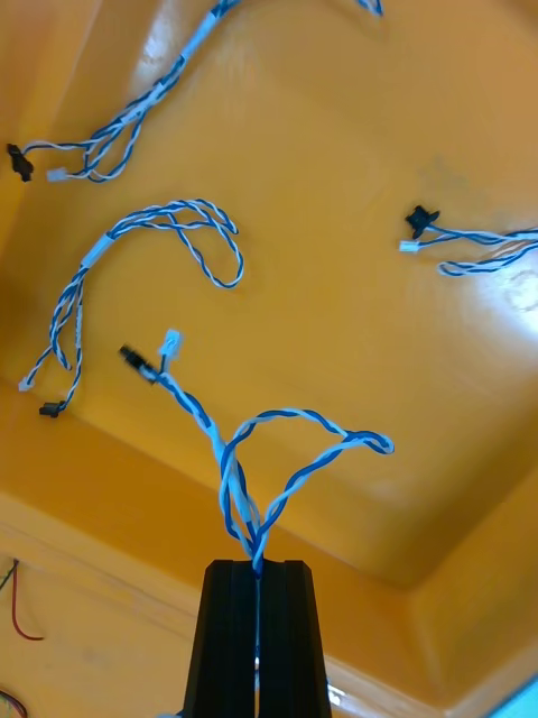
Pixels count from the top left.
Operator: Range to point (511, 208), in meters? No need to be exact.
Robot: 0.20 meters
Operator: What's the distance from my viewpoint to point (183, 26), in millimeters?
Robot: 182 millimeters
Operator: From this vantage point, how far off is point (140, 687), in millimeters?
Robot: 320 millimeters
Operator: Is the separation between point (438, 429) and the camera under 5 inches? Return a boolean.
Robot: false
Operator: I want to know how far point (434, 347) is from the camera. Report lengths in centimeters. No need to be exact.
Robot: 22 centimeters
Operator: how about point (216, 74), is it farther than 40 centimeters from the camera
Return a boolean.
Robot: false
